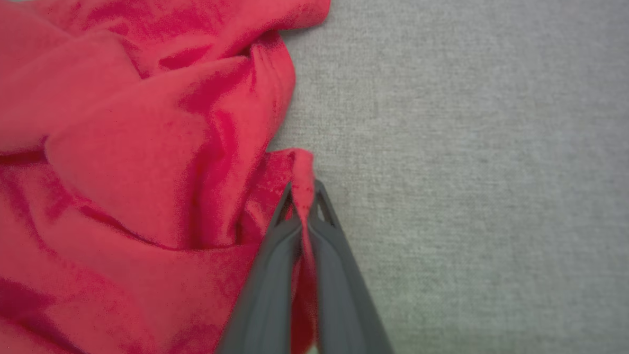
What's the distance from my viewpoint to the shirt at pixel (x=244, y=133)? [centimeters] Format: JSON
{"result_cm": 9.8}
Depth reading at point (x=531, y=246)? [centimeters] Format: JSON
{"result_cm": 9.9}
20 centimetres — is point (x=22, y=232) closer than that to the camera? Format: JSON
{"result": true}
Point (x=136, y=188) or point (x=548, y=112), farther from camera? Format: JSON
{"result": "point (x=548, y=112)"}
